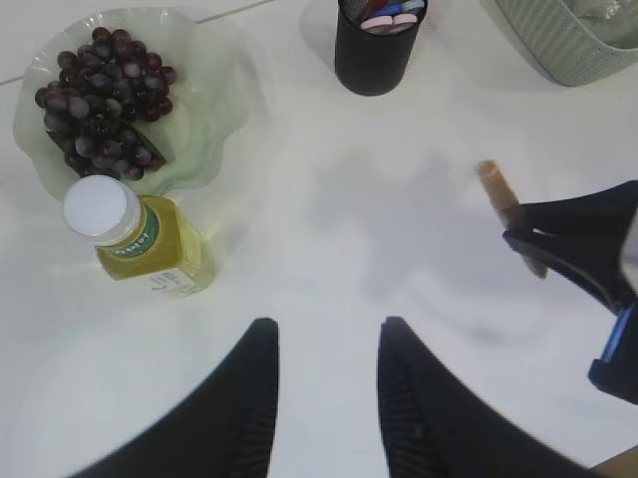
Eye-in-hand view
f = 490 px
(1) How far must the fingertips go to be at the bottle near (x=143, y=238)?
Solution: ~23.8cm
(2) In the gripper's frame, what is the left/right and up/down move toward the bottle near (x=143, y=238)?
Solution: left 12.0cm, then down 5.4cm
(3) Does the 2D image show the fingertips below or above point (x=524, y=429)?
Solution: above
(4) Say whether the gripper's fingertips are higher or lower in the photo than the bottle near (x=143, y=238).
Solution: lower
